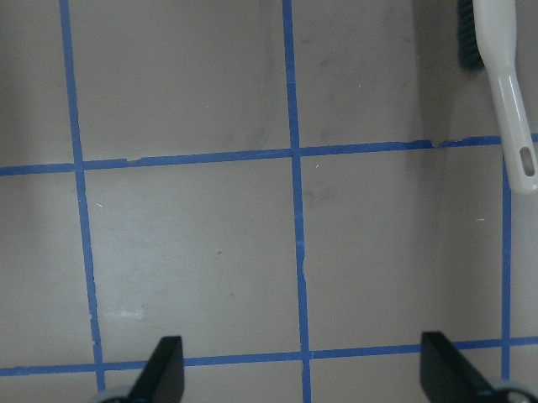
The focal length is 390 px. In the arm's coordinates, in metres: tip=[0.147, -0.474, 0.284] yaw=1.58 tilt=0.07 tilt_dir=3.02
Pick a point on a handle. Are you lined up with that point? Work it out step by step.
Handle: pixel (519, 157)
Where the gripper would land: (281, 245)
Offset right in the picture ≈ 0.218 m
Offset up in the picture ≈ 0.088 m
Picture right, in the arm's axes = (cos(yaw), sin(yaw)) = (cos(1.58), sin(1.58)) = (-0.009, 1.000)
Picture up, in the arm's axes = (-sin(yaw), cos(yaw)) = (-1.000, -0.009)
Move = offset right × picture right + offset up × picture up = 0.218 × (-0.009, 1.000) + 0.088 × (-1.000, -0.009) = (-0.090, 0.217) m
Goal = tip + move = (0.147, -0.474) + (-0.090, 0.217) = (0.057, -0.257) m
Length of the move = √((-0.090)² + 0.217²) = 0.235 m
Lined up (within 0.02 m)? 0.235 ≥ 0.02, so no
